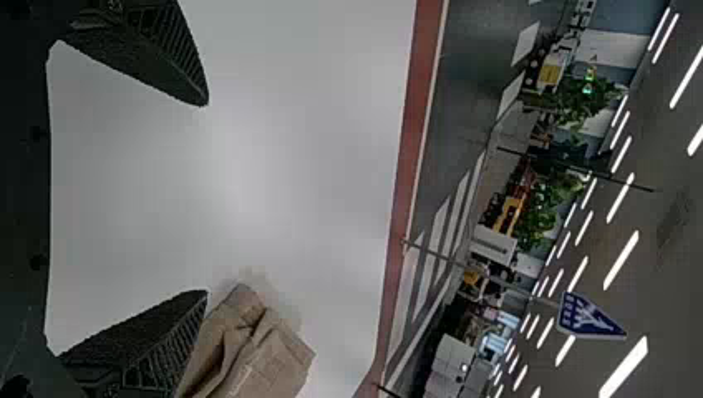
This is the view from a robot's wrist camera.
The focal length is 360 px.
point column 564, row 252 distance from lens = 9.22 meters.
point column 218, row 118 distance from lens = 0.26 meters.
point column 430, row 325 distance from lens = 7.05 meters.
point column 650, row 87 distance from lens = 7.78 meters.
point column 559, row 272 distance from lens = 8.89 meters.
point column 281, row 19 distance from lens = 0.28 meters.
